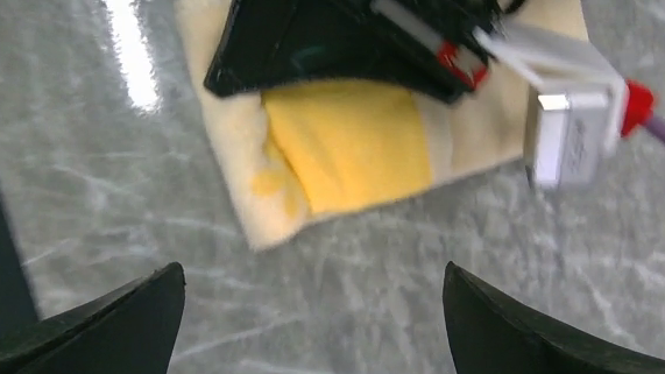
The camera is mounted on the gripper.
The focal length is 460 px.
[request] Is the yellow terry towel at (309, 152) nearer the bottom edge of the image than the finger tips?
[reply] No
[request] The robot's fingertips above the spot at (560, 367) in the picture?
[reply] Yes
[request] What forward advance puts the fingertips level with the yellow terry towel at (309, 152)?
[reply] About 10.0 cm
